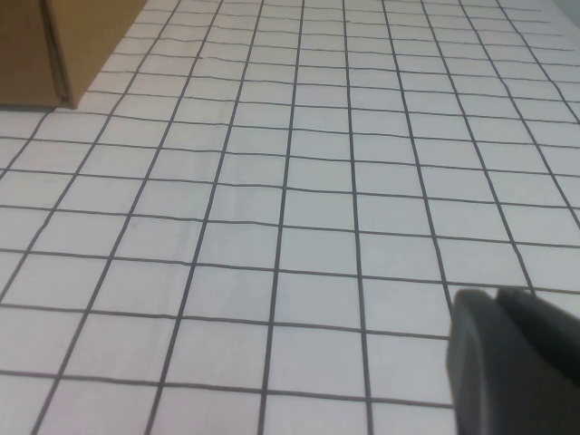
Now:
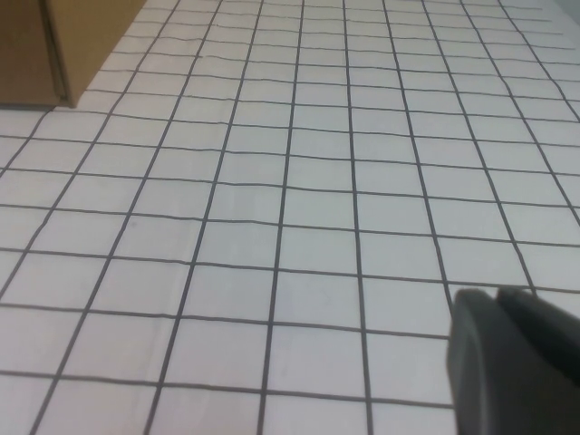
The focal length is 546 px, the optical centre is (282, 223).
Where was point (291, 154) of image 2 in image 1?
[291, 155]
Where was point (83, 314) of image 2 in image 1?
[85, 315]
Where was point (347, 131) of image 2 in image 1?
[347, 132]
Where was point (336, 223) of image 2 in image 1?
[336, 224]
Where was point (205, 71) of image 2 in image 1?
[205, 72]
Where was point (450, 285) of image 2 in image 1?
[450, 286]
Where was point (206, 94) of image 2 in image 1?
[206, 95]
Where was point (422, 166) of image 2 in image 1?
[422, 167]
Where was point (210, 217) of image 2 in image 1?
[211, 218]
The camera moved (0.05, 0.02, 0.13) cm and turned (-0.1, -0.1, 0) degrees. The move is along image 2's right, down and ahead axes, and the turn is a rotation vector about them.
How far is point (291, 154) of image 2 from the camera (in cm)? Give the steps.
Match in image 1: (291, 155)
Lens distortion: small
Without the rotation = (291, 155) rotated by (0.1, 0.1, 0) degrees = (292, 154)
Shift in x = 292 - 291 = 1 px, too small to triangulate
Estimated depth ~ 40.1 cm
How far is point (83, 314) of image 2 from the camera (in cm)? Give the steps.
Match in image 1: (85, 315)
Lens distortion: small
Without the rotation = (85, 315) rotated by (0.1, 0.1, 0) degrees = (86, 314)
Shift in x = 86 - 83 = 3 px, too small to triangulate
Estimated depth ~ 28.2 cm
